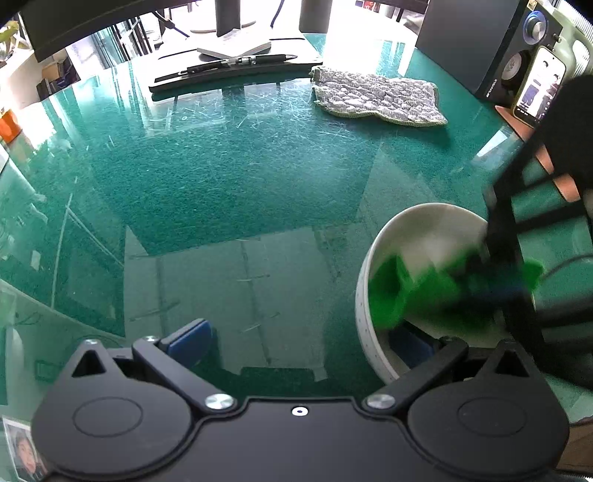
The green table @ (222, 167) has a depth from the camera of 0.21 m.
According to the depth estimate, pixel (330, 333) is 0.16 m from the camera.
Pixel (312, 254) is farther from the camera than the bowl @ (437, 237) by 0.03 m.
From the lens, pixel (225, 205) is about 0.20 m away.
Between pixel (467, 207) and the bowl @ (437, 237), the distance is 0.11 m.
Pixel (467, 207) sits 0.22 m from the camera.
